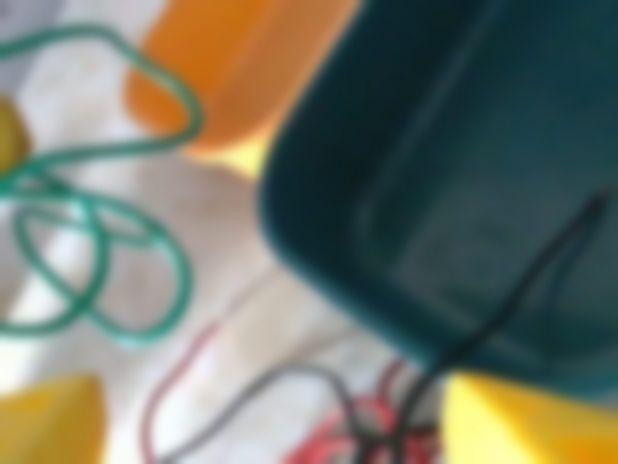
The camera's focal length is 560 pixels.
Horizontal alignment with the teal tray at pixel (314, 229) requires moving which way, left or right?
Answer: right
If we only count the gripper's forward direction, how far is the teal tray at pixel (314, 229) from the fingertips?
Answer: 15.6cm
